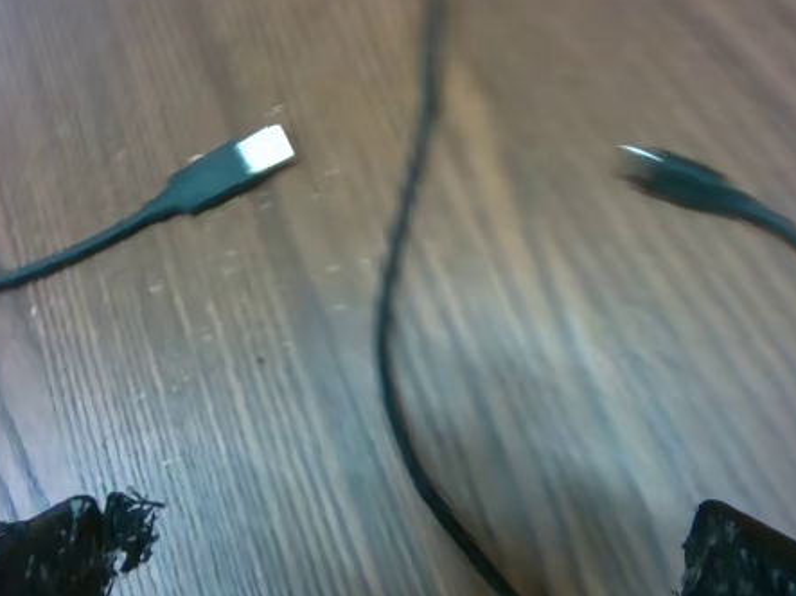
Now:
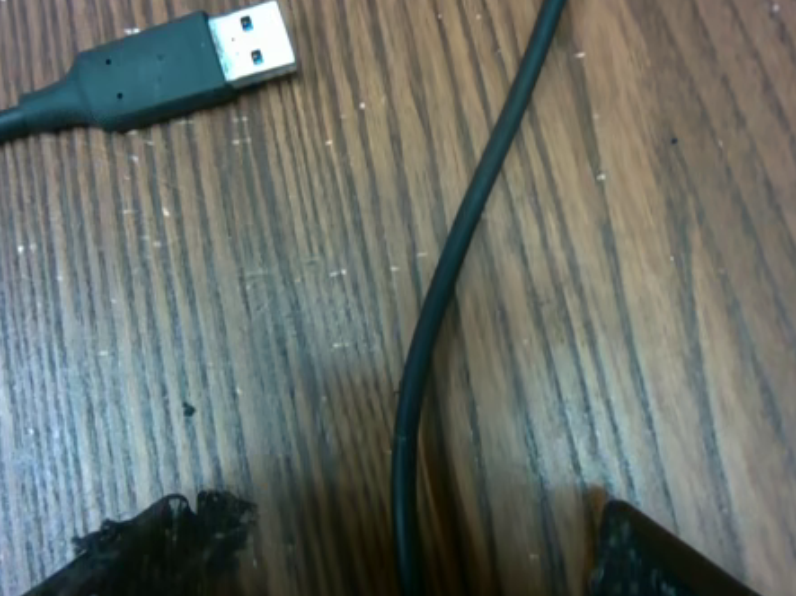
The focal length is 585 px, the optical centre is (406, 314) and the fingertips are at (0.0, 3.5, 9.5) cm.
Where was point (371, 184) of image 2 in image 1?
[342, 215]
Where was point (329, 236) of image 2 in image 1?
[324, 249]
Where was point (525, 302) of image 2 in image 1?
[443, 265]
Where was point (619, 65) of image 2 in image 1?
[474, 120]
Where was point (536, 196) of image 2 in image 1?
[438, 204]
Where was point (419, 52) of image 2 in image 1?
[360, 137]
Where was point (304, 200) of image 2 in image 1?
[306, 231]
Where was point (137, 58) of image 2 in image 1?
[201, 172]
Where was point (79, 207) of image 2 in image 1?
[182, 259]
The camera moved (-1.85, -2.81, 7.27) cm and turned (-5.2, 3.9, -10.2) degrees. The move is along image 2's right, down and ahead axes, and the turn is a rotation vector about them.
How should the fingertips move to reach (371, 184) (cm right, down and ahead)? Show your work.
Same point in image 1: (342, 215)
Lens distortion: small
With the camera's turn undone = (342, 215) rotated by (5.2, -3.9, 10.2) degrees = (324, 145)
Parallax in x = 324 - 371 = -47 px
Pixels from centre = 324 - 406 = -82 px
Depth = (focal length × move right - pixels from centre × move ahead) / parallax = (585 × (-1.85) - (-82) × 7.27) / (-47) = (-1082.25 - (-596.14)) / (-47) = -486.11 / (-47) = 10.3 cm
Right of the camera = (x - centre x) × depth / focal length = (371 - 406) × 10.3 / 585 = -0.6 cm
Down from the camera = (y - centre y) × depth / focal length = (184 - 314) × 10.3 / 585 = -2.3 cm
From the fingertips = (right, down, depth) - fingertips = (-0.6, -2.3, 10.3) - (0.0, 3.5, 9.5) = (-0.6, -5.8, 0.8) cm
Would closing now pinch that exact spot? no
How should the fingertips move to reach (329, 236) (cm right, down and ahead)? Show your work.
Same point in image 1: (324, 249)
Lens distortion: small
With the camera's turn undone = (324, 249) rotated by (5.2, -3.9, 10.2) degrees = (300, 176)
Parallax in y = 176 - 236 = -60 px
Pixels from centre = 176 - 314 = -138 px
Depth = (focal length × move down - pixels from centre × move ahead) / parallax = (585 × (-2.81) - (-138) × 7.27) / (-60) = (-1643.85 - (-1003.26)) / (-60) = -640.59 / (-60) = 10.7 cm
Right of the camera = (x - centre x) × depth / focal length = (329 - 406) × 10.7 / 585 = -1.4 cm
Down from the camera = (y - centre y) × depth / focal length = (236 - 314) × 10.7 / 585 = -1.4 cm
From the fingertips = (right, down, depth) - fingertips = (-1.4, -1.4, 10.7) - (0.0, 3.5, 9.5) = (-1.4, -4.9, 1.2) cm
Would closing now pinch that exact spot? no
